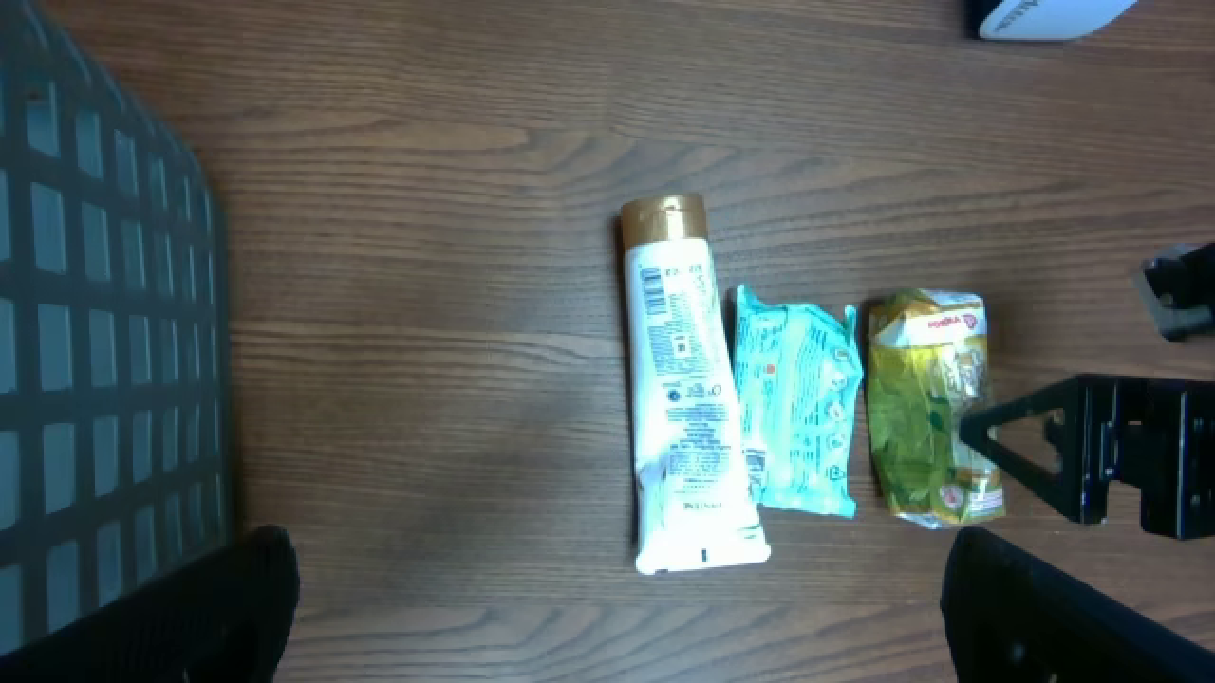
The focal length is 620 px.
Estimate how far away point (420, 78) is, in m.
0.361
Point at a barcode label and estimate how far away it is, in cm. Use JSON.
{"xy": [652, 276], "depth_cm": 33.2}
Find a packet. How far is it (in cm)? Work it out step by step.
Position in the image: (800, 370)
Endpoints: (791, 507), (800, 304)
Apparent span = √((800 − 791)² + (507 − 304)²) = 203 px
Physical span ≈ 11.8 cm
Depth = focal length × physical span / apparent span = 620 × 11.8 / 203 = 36.0 cm
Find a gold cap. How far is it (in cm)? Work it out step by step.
Position in the image: (659, 219)
Endpoints: (622, 226), (704, 213)
Apparent span = √((704 − 622)² + (226 − 213)²) = 83 px
Physical span ≈ 4.6 cm
Depth = focal length × physical span / apparent span = 620 × 4.6 / 83 = 34.4 cm
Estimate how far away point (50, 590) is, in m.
0.177
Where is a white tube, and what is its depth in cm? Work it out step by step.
Position in the image: (697, 518)
Endpoints: (665, 198), (704, 566)
Apparent span = √((704 − 665)² + (566 − 198)²) = 370 px
Physical span ≈ 20.6 cm
Depth = focal length × physical span / apparent span = 620 × 20.6 / 370 = 34.5 cm
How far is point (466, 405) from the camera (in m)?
0.359
